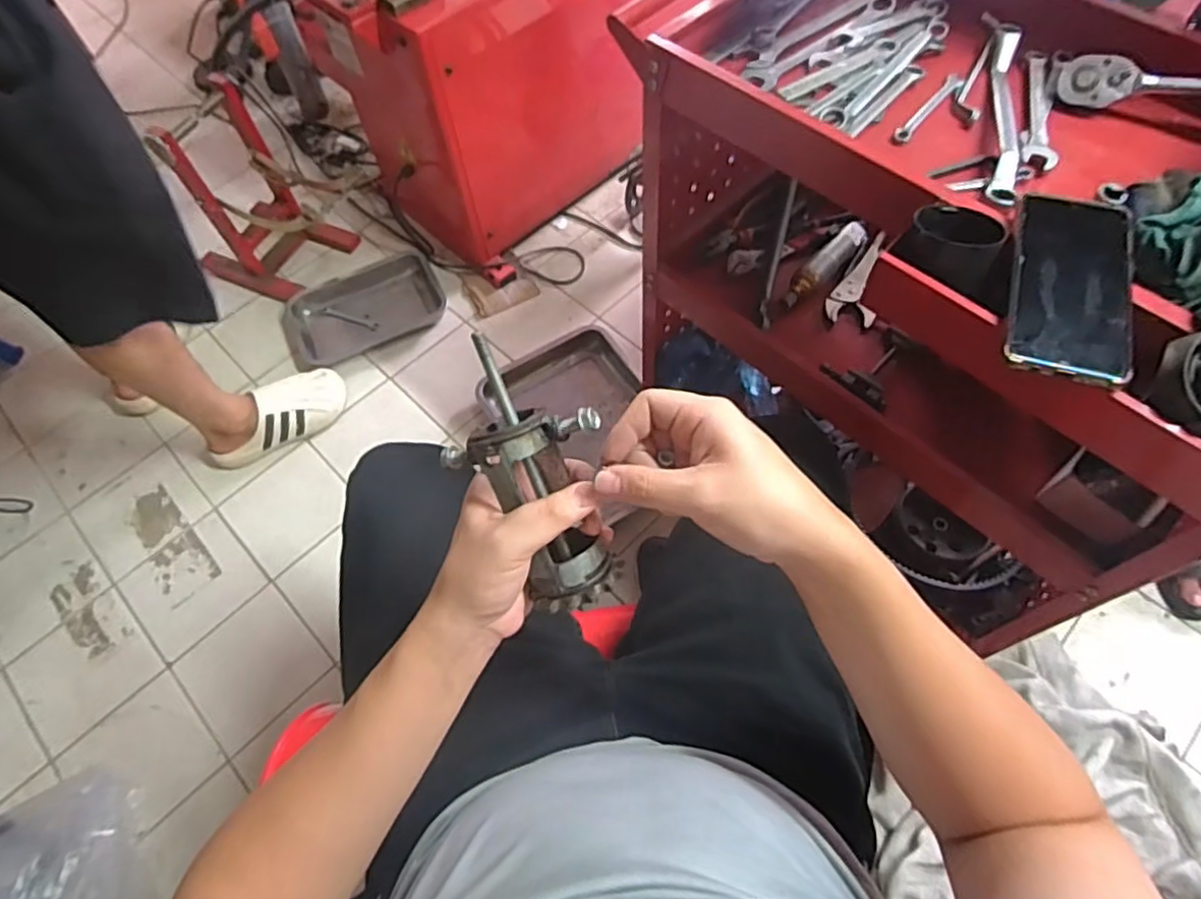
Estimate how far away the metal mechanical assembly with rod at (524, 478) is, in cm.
36.7
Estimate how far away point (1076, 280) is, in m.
0.459
